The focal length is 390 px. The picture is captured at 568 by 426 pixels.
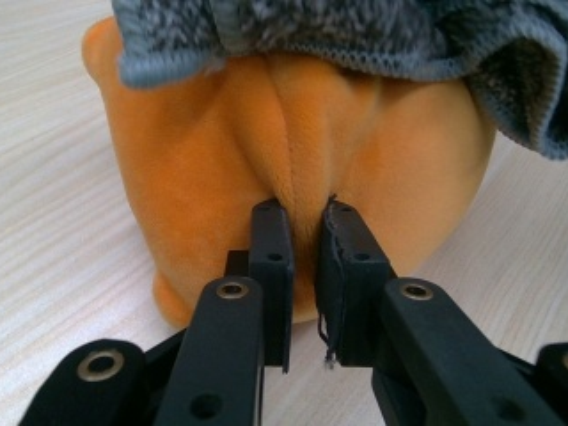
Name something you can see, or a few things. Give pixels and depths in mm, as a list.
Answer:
- orange plush (203, 160): 98 mm

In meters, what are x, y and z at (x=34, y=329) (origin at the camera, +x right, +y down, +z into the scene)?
(-0.091, 0.042, 0.135)

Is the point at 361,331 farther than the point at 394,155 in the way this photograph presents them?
No

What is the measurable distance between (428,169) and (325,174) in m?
0.031

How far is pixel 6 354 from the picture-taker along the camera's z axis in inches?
5.07

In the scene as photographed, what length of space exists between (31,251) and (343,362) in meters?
0.140

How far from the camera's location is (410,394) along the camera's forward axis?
0.219ft

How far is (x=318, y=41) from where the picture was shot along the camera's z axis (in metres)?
0.087

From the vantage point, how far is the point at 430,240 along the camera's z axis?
0.128 m

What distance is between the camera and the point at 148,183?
10.1 cm

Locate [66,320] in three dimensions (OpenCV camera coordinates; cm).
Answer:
(-8.1, 4.0, 13.9)

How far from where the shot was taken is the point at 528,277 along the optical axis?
173 millimetres

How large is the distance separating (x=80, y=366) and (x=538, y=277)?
18.5 centimetres

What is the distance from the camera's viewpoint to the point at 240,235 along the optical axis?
102 mm

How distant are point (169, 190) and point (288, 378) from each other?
7.9 centimetres

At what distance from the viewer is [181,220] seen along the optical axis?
0.337 feet

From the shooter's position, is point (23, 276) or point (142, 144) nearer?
point (142, 144)
